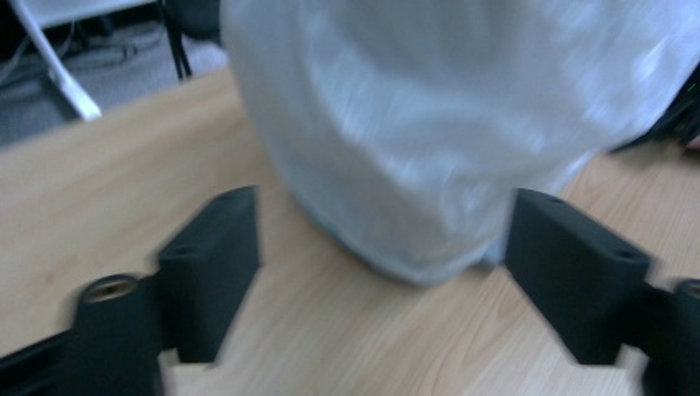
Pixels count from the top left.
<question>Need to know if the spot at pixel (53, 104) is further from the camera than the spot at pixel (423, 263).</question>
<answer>Yes</answer>
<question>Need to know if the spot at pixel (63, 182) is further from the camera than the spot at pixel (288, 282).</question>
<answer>Yes</answer>
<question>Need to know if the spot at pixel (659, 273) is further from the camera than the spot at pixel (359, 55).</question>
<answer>Yes</answer>
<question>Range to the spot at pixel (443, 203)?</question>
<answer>It's 170 mm away.</answer>
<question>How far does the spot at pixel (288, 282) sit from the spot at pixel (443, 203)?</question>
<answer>The distance is about 163 mm.</answer>
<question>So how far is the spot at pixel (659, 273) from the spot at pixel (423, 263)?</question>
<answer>Around 217 mm, point to point.</answer>
